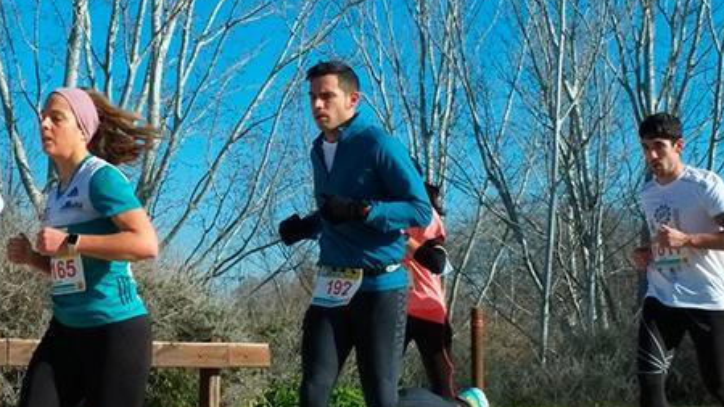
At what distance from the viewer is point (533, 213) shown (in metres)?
23.8

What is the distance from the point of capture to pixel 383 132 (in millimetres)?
5196

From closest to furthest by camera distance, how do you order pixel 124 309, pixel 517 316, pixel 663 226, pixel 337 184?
pixel 124 309
pixel 337 184
pixel 663 226
pixel 517 316

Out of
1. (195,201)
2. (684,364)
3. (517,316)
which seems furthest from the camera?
(517,316)

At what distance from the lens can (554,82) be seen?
21.3 meters

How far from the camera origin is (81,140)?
14.8ft

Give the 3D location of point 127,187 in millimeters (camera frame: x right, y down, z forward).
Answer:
(-859, -59, 4432)

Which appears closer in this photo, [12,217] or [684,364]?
[12,217]

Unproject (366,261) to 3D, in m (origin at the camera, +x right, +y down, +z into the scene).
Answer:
(0.02, 0.25, 5.12)

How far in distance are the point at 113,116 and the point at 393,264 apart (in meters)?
1.34

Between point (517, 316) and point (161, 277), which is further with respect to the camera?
point (517, 316)

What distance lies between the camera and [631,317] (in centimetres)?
2094

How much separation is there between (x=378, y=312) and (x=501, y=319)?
76.5 feet

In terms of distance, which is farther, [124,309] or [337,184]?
[337,184]

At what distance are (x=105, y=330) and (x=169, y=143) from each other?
32.2 feet

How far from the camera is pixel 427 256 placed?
5874 millimetres

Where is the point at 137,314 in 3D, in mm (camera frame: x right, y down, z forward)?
(-818, 404, 4381)

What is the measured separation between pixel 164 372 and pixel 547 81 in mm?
11833

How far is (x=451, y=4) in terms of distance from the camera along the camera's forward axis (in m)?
21.7

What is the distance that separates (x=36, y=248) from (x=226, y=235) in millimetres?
10516

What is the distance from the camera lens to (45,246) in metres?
4.13

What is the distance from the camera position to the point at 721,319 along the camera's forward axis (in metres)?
6.37

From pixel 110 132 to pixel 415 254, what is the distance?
179cm
